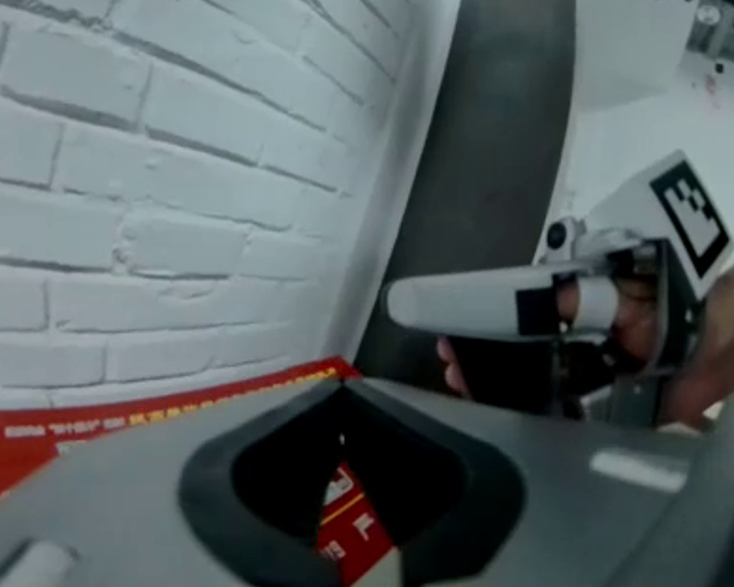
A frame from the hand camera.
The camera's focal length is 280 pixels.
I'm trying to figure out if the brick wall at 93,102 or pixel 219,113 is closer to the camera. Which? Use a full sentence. Between the brick wall at 93,102 and pixel 219,113, the lens is nearest to the brick wall at 93,102.
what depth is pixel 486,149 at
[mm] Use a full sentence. From the viewpoint of this photo, pixel 486,149 is 355 mm away.
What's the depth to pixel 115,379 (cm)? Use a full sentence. In this image, the depth of pixel 115,379 is roughly 21.0 cm.
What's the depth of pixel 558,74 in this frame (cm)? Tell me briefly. Pixel 558,74 appears at a camera distance of 29.6 cm.
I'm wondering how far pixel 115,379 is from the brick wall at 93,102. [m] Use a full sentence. The segment joining the brick wall at 93,102 and pixel 115,379 has a length of 0.245 m.
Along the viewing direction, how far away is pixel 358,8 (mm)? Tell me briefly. Measured from the camera, pixel 358,8 is 241 mm away.
